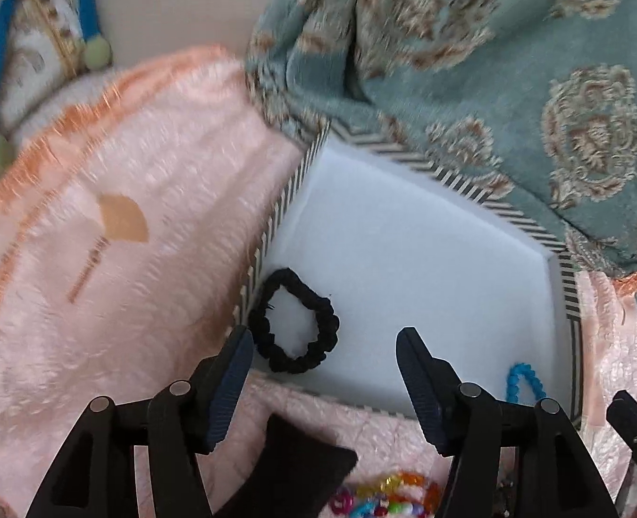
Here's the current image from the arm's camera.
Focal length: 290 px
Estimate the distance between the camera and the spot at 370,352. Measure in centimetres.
That's 19.3 cm.
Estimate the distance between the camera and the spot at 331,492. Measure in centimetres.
That's 12.3 cm.
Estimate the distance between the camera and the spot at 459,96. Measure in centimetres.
That's 28.5 cm.
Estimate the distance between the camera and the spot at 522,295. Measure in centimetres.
That's 25.5 cm.
